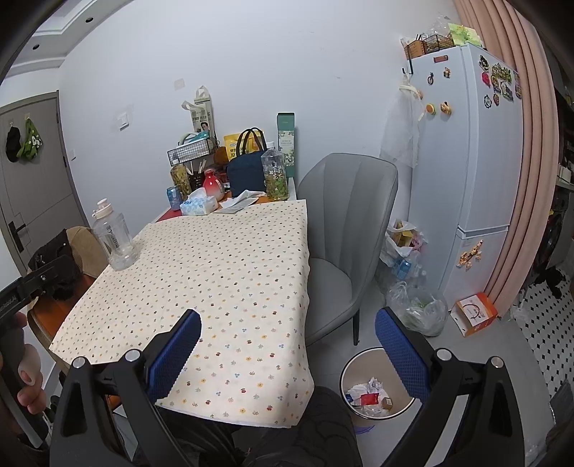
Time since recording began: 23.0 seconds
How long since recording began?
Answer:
It has been 23.0 seconds since recording began.
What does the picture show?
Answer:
A room with a table covered in a spotted cloth, a grey chair, a fridge and a small waste bin, with black gripper fingers in the foreground.
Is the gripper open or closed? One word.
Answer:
Open
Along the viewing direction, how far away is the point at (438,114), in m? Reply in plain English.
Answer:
About 0.721 meters from the camera.
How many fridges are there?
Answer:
Just one
